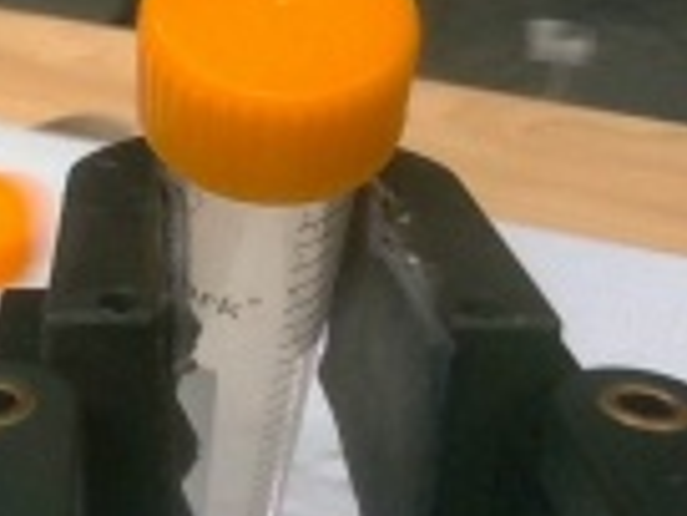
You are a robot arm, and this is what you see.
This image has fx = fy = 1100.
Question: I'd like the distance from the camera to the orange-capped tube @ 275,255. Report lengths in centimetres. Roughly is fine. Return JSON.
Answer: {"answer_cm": 8}

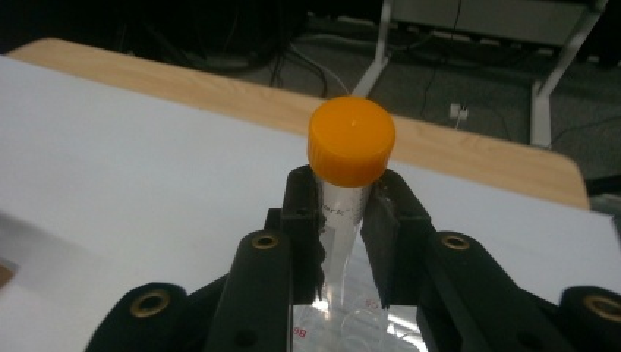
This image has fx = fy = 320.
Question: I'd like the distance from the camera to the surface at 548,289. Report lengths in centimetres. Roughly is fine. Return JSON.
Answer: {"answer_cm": 22}

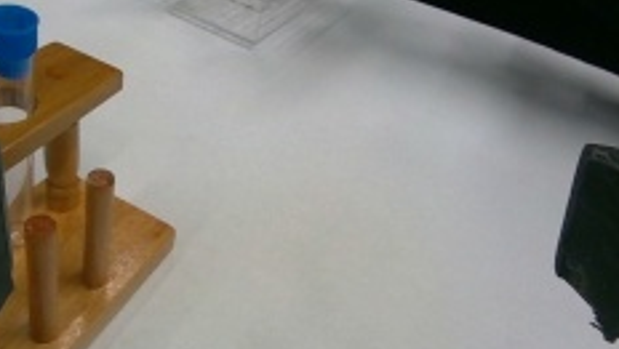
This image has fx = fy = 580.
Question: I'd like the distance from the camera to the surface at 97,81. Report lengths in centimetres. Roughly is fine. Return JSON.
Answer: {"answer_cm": 21}

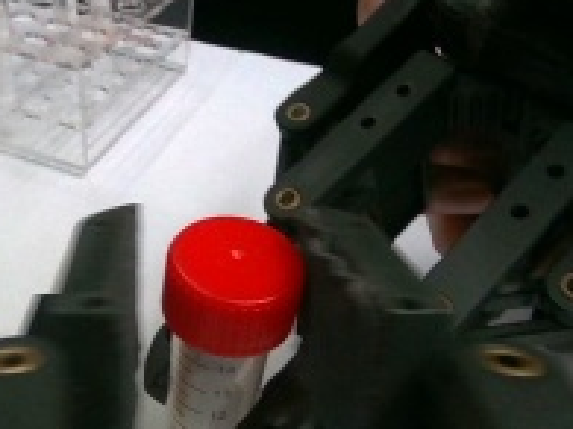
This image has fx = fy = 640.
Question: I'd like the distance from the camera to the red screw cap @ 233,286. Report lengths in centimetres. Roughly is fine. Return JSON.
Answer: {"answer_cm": 9}

